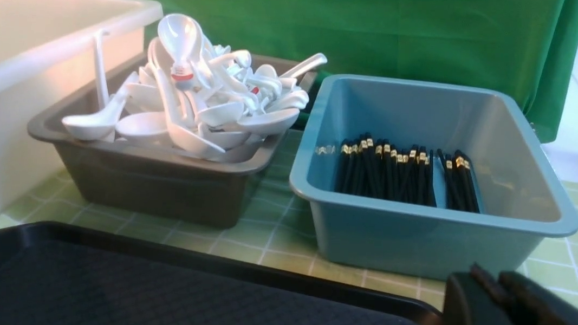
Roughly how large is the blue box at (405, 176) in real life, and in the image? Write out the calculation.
Real span ≈ 23.1 cm
Edge pixels: (294, 162), (569, 198)
Span in the image = √((569 − 294)² + (198 − 162)²) = 277 px
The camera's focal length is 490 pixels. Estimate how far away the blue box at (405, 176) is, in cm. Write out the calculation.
Distance = focal length × real span ÷ span in the image = 490 × 23.1 ÷ 277 = 40.9 cm
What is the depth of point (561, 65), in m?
0.612
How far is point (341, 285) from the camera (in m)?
0.414
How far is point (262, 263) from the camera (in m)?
0.453
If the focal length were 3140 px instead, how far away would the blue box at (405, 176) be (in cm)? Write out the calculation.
Distance = focal length × real span ÷ span in the image = 3140 × 23.1 ÷ 277 = 261.9 cm
